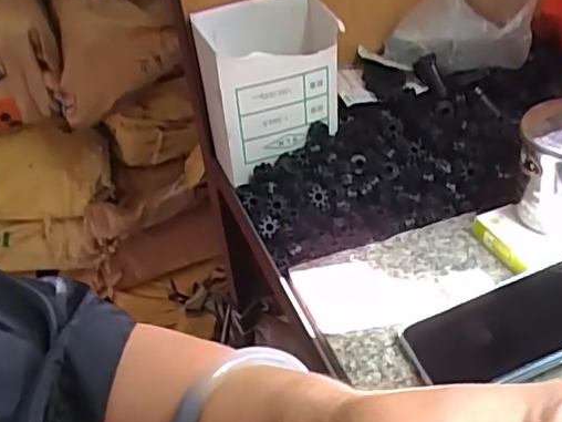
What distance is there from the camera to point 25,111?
3.452ft

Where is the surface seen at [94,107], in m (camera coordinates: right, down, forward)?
(-0.300, -0.163, 1.063)

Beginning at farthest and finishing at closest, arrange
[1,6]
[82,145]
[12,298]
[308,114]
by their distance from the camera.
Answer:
[82,145]
[1,6]
[308,114]
[12,298]

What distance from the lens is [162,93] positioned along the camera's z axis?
1.13 meters

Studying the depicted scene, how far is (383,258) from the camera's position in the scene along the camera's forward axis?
537 mm

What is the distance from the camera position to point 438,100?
2.144 feet

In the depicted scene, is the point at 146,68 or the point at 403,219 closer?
the point at 403,219

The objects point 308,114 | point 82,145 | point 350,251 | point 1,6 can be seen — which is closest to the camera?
point 350,251

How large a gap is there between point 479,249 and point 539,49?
0.33 metres

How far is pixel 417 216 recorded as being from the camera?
58.6 centimetres

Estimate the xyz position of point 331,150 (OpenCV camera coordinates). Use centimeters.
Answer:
(5.1, -5.9, 64.6)

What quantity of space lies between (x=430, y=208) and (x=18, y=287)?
0.39m

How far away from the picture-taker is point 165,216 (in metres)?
1.31

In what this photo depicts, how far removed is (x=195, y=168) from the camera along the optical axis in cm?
121.1

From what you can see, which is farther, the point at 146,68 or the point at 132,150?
the point at 132,150

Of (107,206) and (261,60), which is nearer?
(261,60)

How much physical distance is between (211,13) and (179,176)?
2.127 feet

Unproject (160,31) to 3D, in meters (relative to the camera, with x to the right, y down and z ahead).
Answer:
(-0.195, -0.289, 1.085)

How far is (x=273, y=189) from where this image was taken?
61.8 cm

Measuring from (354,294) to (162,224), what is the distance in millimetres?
842

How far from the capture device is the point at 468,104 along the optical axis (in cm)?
64.5

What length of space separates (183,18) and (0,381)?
42.6 cm

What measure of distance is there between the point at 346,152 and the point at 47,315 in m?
0.40
